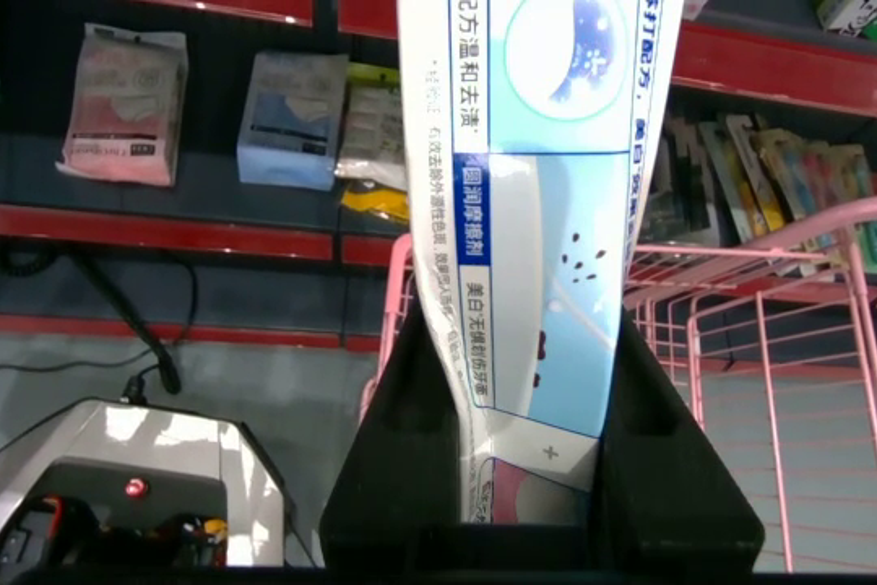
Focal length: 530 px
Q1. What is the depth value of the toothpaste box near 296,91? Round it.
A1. 65 centimeters.

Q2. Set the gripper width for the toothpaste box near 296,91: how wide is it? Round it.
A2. That'd be about 11 centimeters.

